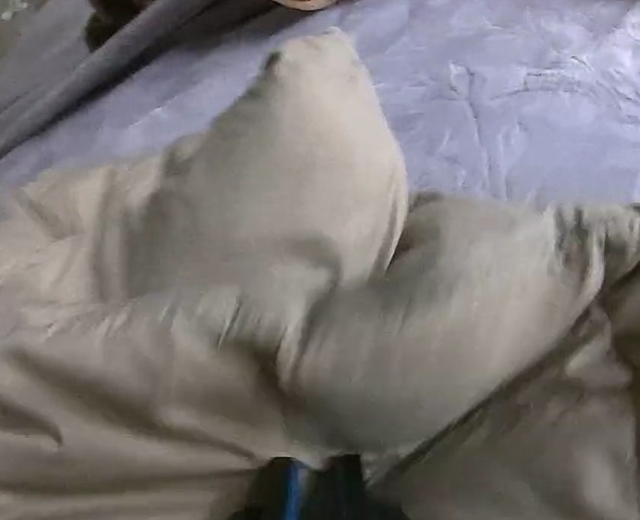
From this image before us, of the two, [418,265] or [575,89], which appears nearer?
[418,265]

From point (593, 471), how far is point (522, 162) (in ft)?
0.39

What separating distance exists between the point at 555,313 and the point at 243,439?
3.54 inches

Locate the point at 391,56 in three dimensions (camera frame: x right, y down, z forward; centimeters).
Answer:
(4.2, -12.3, 25.6)

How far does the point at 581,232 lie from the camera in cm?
11.5

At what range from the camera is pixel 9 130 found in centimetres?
49.9

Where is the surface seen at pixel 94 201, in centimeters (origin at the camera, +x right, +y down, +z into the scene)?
(-10.3, -3.1, 19.5)

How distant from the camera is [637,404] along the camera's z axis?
92mm

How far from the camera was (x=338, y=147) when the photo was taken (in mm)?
130

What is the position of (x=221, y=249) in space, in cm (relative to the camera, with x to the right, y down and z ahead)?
(-2.8, -0.4, 12.9)

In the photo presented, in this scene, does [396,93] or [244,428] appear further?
[396,93]

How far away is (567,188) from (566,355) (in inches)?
2.82

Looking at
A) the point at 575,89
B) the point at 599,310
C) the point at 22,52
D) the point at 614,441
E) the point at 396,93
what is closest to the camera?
the point at 614,441

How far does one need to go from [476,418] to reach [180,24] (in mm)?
418

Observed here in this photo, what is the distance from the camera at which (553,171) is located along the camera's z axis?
15.7 cm

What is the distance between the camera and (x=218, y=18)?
1.274 feet

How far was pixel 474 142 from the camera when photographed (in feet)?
0.59

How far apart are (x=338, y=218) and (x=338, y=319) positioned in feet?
0.10

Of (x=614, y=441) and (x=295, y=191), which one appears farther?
(x=295, y=191)

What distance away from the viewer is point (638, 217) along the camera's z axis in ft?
0.36

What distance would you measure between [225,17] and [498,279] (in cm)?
38.9

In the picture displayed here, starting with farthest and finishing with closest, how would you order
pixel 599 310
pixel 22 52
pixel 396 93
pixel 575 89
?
pixel 22 52 > pixel 396 93 > pixel 575 89 > pixel 599 310

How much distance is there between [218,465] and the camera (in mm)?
115
